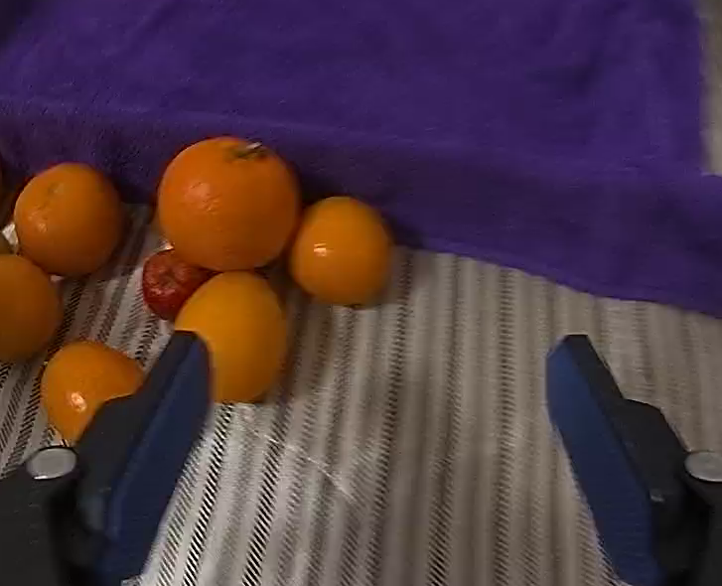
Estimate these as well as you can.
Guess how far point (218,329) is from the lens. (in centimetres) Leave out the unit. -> 15.9
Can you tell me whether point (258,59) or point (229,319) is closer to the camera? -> point (229,319)
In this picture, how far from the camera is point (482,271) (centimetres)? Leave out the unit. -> 20.0
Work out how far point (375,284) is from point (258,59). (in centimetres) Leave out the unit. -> 12.9
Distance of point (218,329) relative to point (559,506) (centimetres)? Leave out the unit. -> 10.5
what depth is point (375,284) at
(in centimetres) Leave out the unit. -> 18.3
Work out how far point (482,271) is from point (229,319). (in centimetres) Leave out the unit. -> 8.5
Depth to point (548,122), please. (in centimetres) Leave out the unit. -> 22.6
